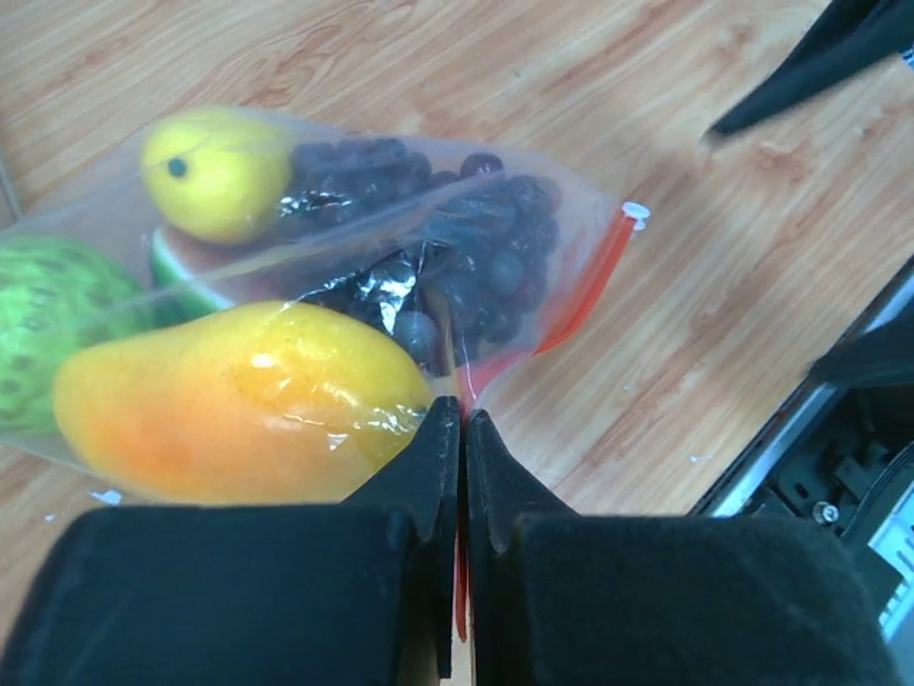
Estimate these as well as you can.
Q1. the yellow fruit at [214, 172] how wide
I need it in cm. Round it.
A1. The yellow fruit at [214, 172]: about 6cm.

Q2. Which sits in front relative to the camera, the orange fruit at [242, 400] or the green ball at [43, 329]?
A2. The orange fruit.

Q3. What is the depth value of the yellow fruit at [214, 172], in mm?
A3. I'd say 227mm.

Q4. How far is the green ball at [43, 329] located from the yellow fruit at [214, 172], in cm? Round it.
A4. About 9cm apart.

